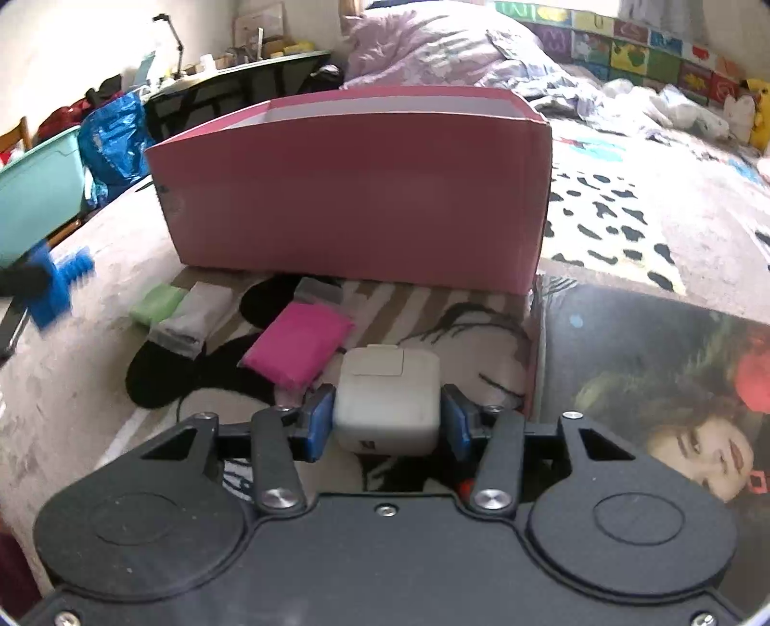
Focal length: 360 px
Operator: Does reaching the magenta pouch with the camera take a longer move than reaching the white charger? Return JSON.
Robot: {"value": "yes"}
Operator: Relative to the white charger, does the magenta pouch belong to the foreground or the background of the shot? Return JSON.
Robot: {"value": "the background"}
